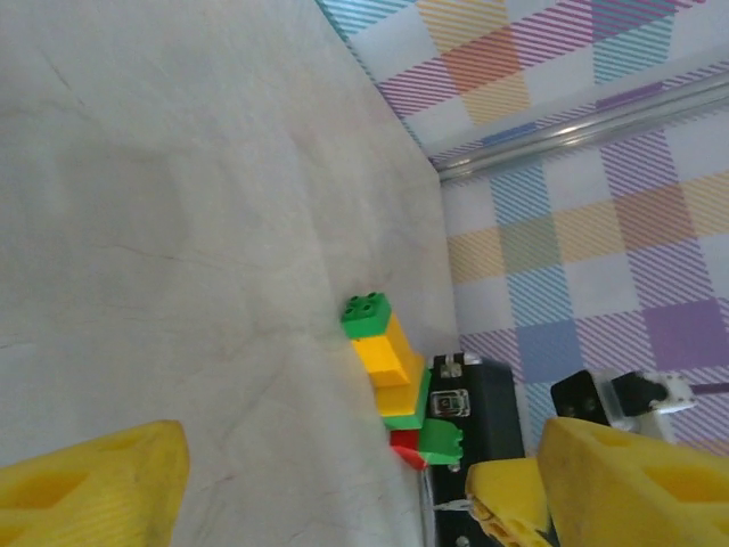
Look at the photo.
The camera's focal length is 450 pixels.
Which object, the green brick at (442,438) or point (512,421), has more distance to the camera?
My answer is point (512,421).

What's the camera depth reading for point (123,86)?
Looks like 21.5 centimeters.

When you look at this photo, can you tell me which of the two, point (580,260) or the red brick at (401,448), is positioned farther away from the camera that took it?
The more distant is point (580,260).

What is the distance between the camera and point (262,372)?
The camera is 26.5 centimeters from point (262,372).

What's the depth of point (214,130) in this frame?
About 26.9 centimeters from the camera.

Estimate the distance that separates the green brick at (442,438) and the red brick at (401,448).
Around 3.9 centimeters, point to point.

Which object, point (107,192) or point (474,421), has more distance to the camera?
Point (474,421), by depth.

